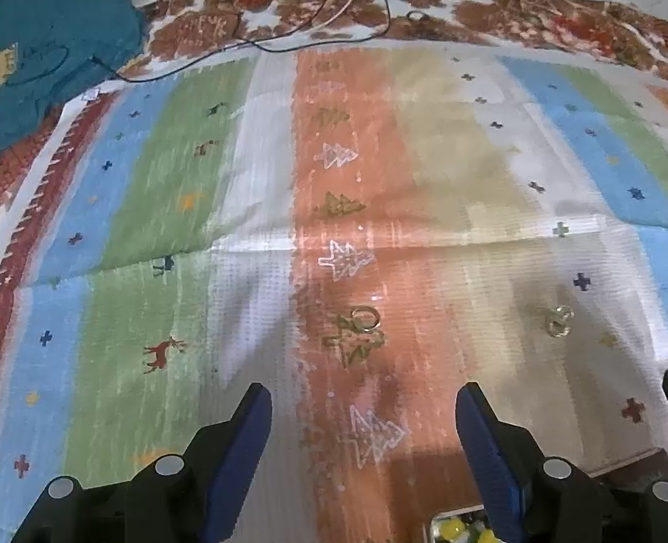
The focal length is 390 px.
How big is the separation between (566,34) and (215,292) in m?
0.83

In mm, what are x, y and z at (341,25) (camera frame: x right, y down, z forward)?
(5, -430, 588)

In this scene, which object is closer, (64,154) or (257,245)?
(257,245)

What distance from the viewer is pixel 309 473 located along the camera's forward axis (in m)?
0.20

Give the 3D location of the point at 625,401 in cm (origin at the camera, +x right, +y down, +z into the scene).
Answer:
(20.6, 9.0, 21.0)

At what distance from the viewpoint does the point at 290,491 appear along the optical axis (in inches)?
7.74

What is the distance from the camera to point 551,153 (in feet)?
1.22

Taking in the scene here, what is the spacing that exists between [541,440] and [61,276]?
42.1 cm

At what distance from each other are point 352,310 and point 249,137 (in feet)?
0.79

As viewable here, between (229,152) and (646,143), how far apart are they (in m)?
0.55

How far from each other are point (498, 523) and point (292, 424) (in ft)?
0.55

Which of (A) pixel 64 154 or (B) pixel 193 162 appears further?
(A) pixel 64 154

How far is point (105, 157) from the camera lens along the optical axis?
41.5cm

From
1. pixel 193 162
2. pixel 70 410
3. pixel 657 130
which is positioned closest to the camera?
pixel 70 410

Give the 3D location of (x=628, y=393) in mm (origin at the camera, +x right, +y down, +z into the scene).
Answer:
(210, 85, 213)

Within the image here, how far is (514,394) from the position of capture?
0.23 meters

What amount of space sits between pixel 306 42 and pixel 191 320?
494 mm

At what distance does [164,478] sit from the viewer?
70 mm

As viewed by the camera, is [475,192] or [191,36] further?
[191,36]

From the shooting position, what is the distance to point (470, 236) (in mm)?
307

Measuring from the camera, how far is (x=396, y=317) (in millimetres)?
270

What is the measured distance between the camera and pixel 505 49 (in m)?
0.55

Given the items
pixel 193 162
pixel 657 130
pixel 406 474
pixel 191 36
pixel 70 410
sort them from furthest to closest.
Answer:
1. pixel 191 36
2. pixel 657 130
3. pixel 193 162
4. pixel 70 410
5. pixel 406 474
